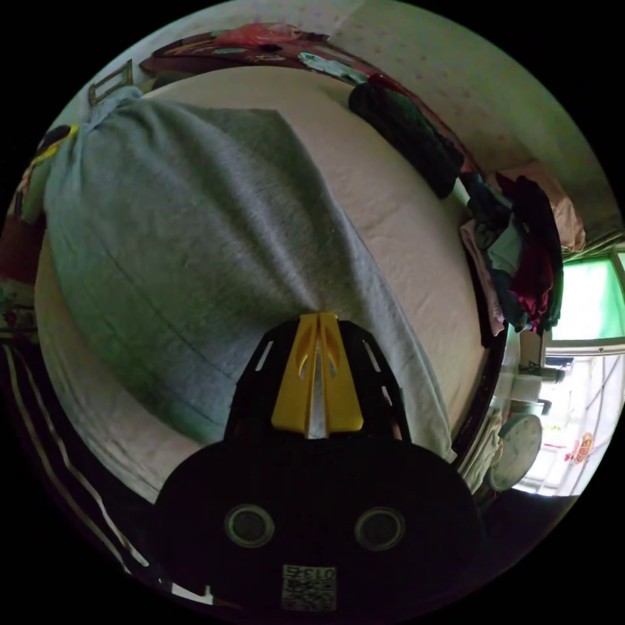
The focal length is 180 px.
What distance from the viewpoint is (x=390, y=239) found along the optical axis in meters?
0.316

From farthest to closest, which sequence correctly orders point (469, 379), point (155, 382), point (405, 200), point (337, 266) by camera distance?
point (469, 379), point (405, 200), point (337, 266), point (155, 382)

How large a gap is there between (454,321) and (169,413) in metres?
0.619

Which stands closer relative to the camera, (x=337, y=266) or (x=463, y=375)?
(x=337, y=266)

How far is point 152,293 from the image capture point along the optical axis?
0.140 m

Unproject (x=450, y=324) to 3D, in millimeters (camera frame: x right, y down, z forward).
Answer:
(366, 15, 415)

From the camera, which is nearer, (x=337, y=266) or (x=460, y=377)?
(x=337, y=266)

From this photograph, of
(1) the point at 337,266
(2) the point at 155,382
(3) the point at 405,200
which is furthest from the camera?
(3) the point at 405,200

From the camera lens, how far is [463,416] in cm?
49.7

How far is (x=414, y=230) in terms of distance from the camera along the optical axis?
1.151 feet

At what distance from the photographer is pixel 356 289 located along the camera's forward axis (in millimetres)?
230

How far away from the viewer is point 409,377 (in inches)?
11.46

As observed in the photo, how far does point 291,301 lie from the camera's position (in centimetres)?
20.6

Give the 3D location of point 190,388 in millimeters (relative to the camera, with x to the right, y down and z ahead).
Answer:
(-132, 73, 159)

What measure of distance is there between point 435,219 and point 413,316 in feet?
1.026

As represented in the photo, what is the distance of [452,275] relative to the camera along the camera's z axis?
0.422m

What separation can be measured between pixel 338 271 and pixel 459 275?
471mm

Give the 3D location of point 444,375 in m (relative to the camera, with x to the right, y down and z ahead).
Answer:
(0.348, 0.153, 0.407)

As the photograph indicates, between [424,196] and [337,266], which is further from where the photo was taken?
[424,196]

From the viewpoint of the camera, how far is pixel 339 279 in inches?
9.03

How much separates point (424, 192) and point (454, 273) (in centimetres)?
24.7

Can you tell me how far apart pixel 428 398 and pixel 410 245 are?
322 mm

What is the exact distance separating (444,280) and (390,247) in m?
0.219
